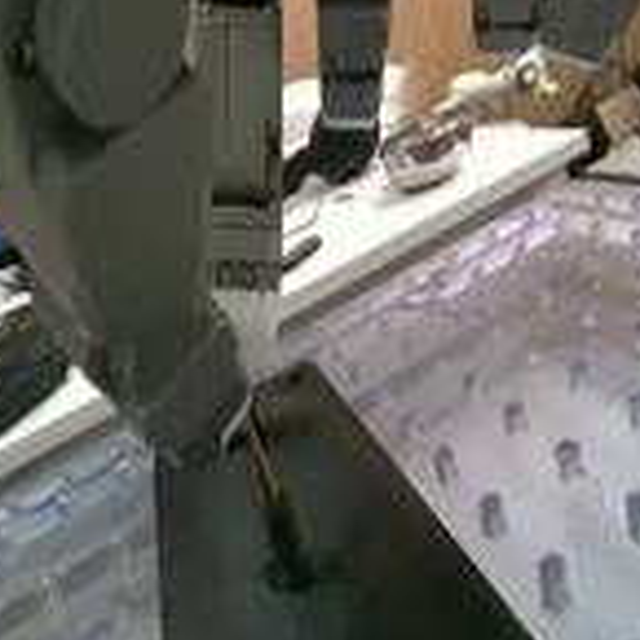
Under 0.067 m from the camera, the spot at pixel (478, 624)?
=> no
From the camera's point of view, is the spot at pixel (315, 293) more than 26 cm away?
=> yes
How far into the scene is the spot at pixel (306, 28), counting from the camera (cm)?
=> 241.6 cm
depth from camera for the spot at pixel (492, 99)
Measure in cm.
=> 256.1 cm
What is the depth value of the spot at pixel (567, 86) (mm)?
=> 2952 mm
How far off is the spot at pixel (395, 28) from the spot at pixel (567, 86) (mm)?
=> 1001 mm
